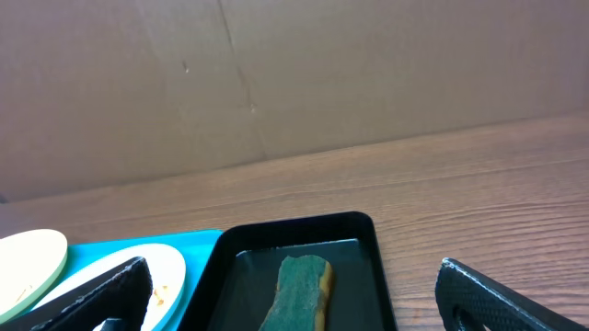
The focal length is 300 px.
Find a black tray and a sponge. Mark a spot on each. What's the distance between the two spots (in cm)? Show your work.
Black tray: pixel (232, 300), depth ~ 32.0 cm
Sponge: pixel (306, 272), depth ~ 30.0 cm
Gap in the image plane ~ 8.7 cm
Depth gap = 32.0 - 30.0 = 2.0 cm
Total distance = sqrt(gap in the image plane**2 + depth gap**2) = sqrt(8.7**2 + 2.0**2) = 8.9 cm
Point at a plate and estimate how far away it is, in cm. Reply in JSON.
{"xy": [164, 258], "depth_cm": 38.8}
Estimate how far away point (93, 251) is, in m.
0.462
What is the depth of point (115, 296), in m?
0.077
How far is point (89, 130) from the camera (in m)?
0.664
